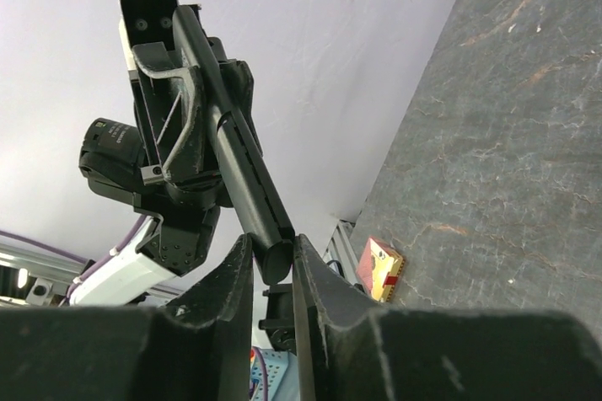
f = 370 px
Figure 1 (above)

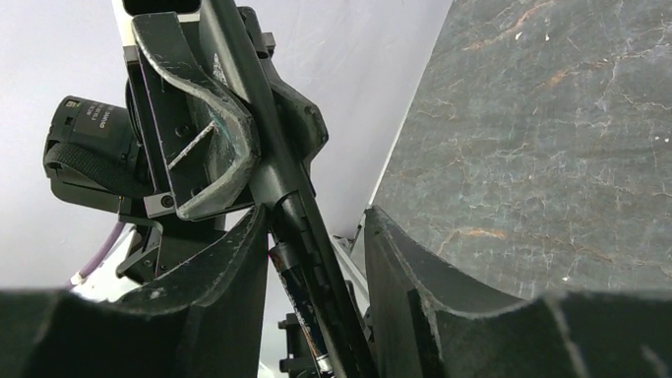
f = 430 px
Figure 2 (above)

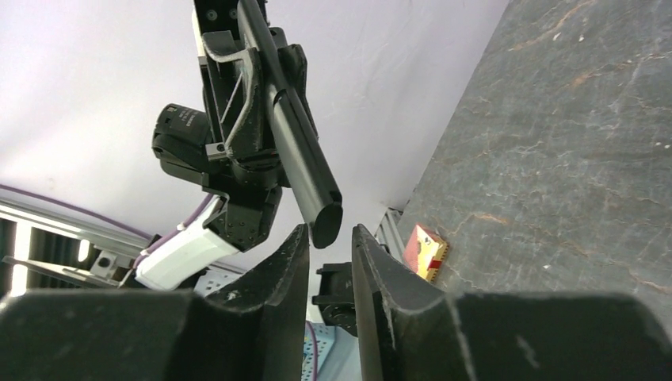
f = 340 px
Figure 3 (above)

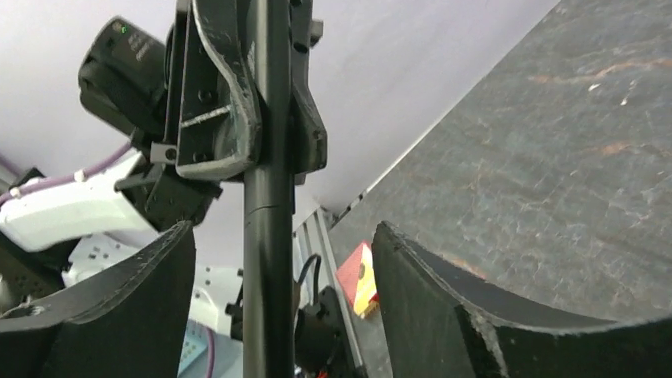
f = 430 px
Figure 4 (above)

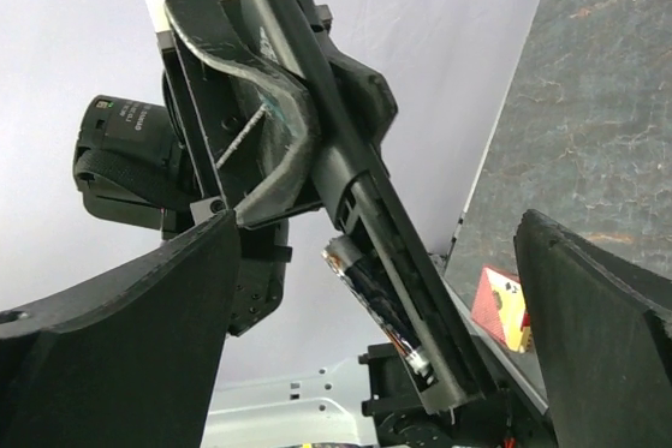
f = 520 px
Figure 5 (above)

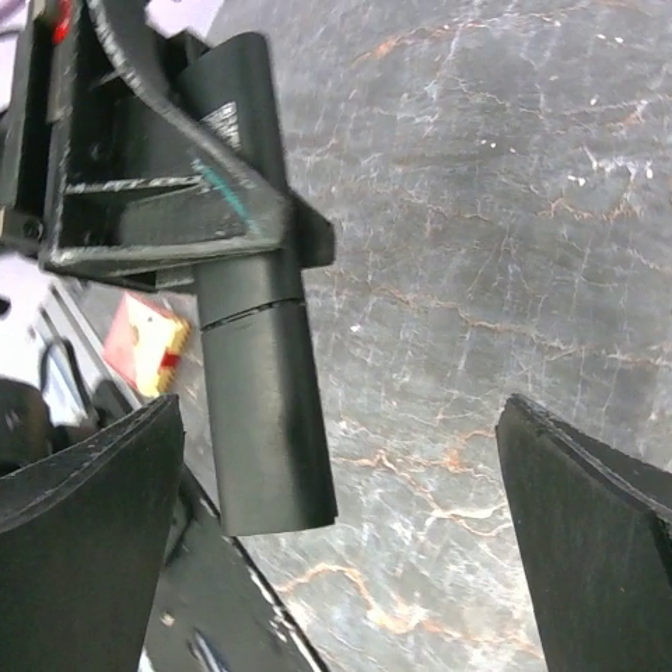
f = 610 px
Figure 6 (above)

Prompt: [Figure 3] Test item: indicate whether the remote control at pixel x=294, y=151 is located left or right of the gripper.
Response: Left.

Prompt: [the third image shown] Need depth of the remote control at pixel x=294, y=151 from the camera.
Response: Roughly 0.149 meters.

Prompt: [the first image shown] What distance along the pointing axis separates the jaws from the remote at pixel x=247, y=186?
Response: Roughly 0.013 meters.

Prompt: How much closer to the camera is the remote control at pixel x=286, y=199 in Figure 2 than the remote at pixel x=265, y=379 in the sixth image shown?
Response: 0.037 meters.

